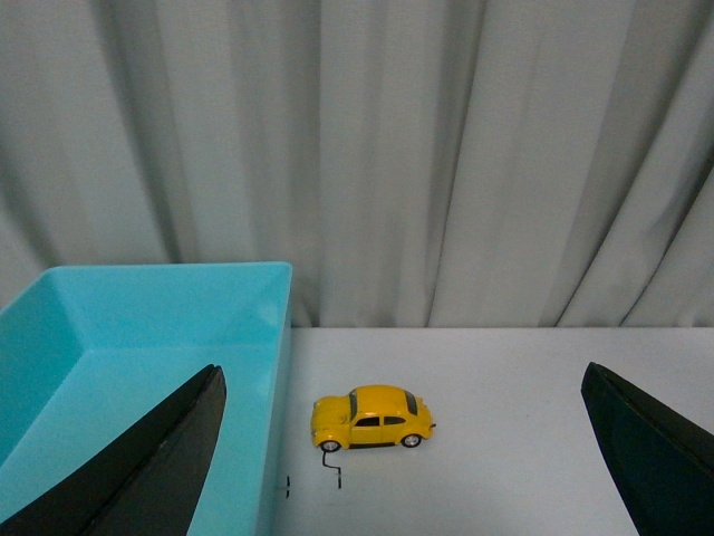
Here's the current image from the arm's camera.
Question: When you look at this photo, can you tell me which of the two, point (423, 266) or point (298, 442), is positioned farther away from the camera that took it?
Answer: Point (423, 266)

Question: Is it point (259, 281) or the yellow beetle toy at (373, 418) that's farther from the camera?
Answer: Point (259, 281)

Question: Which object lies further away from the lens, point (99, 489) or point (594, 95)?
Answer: Point (594, 95)

